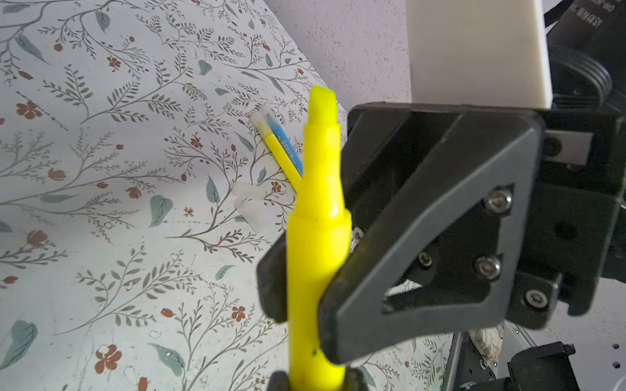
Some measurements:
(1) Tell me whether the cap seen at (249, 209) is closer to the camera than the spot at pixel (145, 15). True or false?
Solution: true
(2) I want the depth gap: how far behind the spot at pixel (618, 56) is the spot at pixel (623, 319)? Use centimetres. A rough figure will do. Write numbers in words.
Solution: forty-five centimetres
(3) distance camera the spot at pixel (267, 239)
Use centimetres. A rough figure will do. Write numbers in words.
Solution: thirty-five centimetres
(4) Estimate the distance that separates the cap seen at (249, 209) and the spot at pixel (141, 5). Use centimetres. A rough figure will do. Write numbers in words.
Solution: twenty-eight centimetres
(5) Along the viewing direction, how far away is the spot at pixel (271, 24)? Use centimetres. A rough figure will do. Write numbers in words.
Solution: sixty-one centimetres
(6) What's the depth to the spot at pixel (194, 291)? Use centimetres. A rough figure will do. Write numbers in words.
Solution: twenty-eight centimetres
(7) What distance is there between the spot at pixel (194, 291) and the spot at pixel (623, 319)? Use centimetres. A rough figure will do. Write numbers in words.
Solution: seventy-five centimetres
